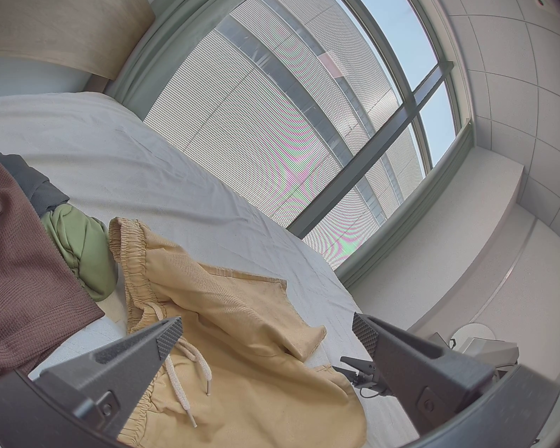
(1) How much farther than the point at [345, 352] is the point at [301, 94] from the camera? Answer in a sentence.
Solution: The point at [301, 94] is farther by 57.3 cm.
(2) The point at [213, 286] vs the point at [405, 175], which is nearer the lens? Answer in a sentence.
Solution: The closer one is the point at [213, 286].
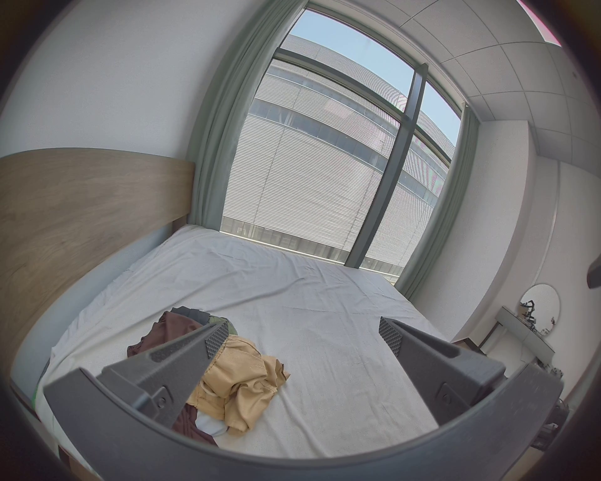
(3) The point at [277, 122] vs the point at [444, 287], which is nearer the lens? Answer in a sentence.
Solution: The closer one is the point at [277, 122].
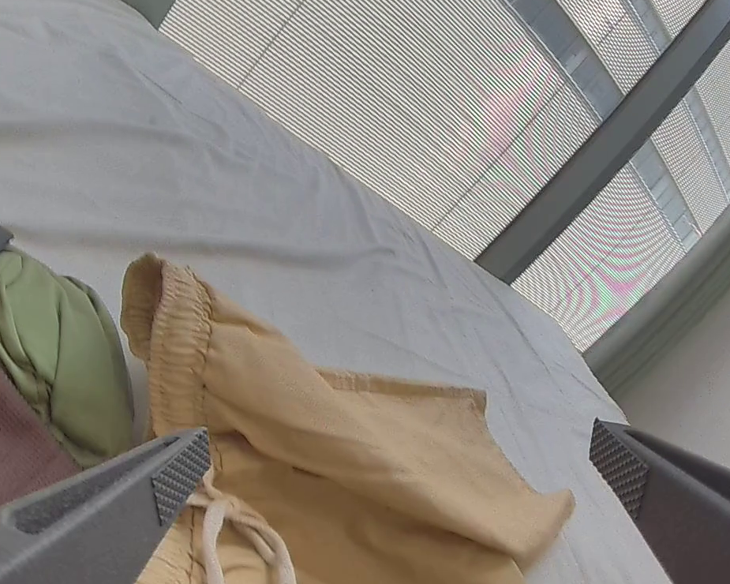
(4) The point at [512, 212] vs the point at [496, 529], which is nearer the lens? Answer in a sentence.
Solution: The closer one is the point at [496, 529].
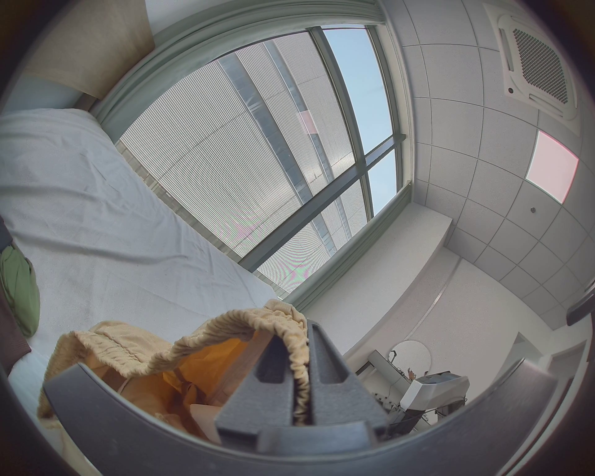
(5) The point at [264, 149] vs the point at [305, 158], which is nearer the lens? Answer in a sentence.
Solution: The closer one is the point at [264, 149].
